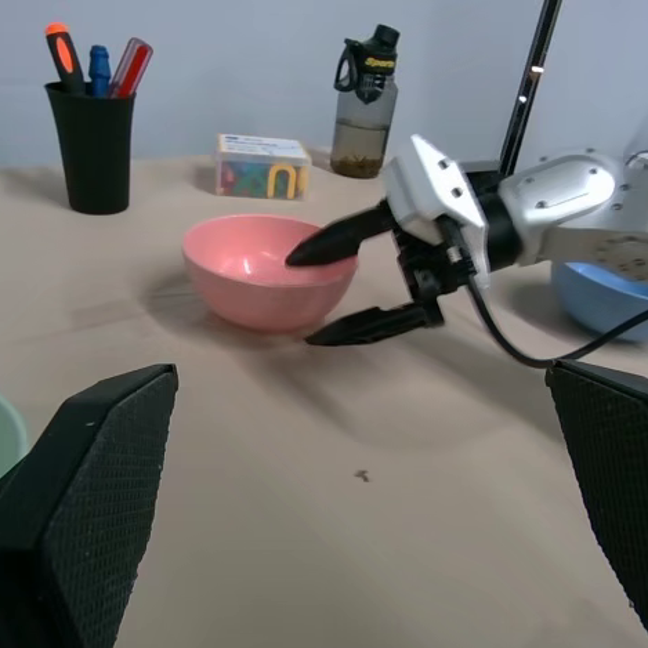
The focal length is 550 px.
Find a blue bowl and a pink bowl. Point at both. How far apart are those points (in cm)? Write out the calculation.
Blue bowl: at (597, 297), depth ≈ 42.5 cm
Pink bowl: at (235, 254), depth ≈ 43.6 cm
Offset across the image ≈ 28.6 cm
Depth offset = 43.6 - 42.5 = 1.1 cm
Straight-line distance = √(offset across the image² + depth offset²) = √(28.6² + 1.1²) = 28.6 cm
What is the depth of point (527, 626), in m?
0.231
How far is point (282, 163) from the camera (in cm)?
66.5
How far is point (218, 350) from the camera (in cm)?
38.0
